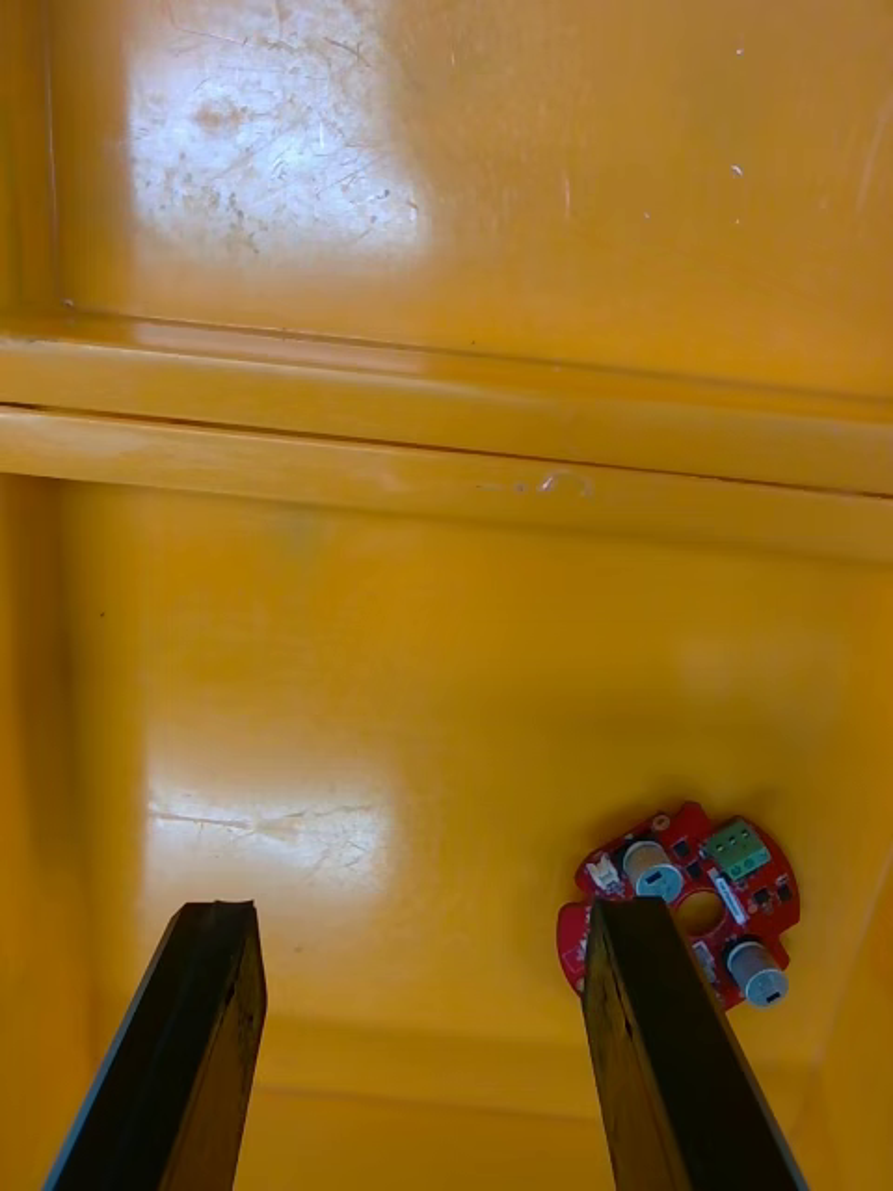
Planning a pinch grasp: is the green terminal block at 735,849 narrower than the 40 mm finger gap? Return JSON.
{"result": true}
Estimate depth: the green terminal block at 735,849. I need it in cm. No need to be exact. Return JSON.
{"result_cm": 25}
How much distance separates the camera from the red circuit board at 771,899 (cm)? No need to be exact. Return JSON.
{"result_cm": 26}
